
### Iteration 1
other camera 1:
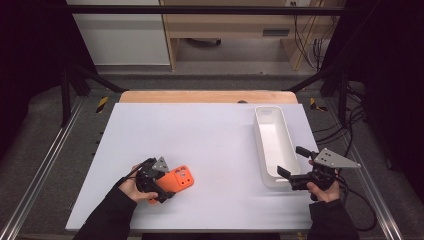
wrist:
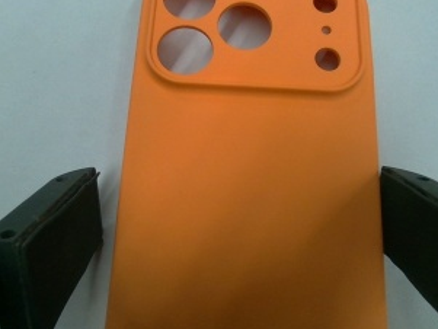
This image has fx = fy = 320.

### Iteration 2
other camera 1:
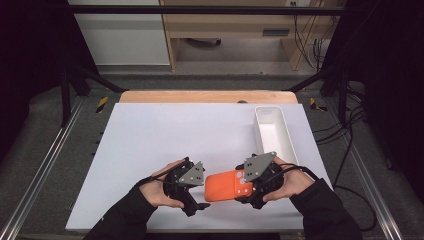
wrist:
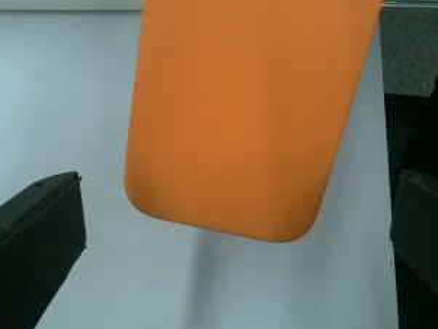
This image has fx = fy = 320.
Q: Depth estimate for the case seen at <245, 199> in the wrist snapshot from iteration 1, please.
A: 0.083 m.
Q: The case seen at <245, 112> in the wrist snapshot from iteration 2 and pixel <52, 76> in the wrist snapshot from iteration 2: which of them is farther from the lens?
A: Pixel <52, 76> in the wrist snapshot from iteration 2.
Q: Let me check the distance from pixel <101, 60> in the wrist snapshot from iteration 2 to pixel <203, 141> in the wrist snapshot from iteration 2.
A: 0.181 m.
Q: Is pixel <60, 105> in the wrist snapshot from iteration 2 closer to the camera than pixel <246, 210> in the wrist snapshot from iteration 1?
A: No.
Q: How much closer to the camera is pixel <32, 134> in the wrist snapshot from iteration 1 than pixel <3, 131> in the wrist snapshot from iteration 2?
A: 0.127 m.
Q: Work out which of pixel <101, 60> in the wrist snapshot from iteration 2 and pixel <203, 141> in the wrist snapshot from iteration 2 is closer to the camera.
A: Pixel <203, 141> in the wrist snapshot from iteration 2.
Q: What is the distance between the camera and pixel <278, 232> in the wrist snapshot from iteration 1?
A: 0.082 m.
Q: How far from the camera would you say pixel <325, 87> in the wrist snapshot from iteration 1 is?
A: 0.099 m.
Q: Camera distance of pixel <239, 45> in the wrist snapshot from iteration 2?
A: 0.104 m.
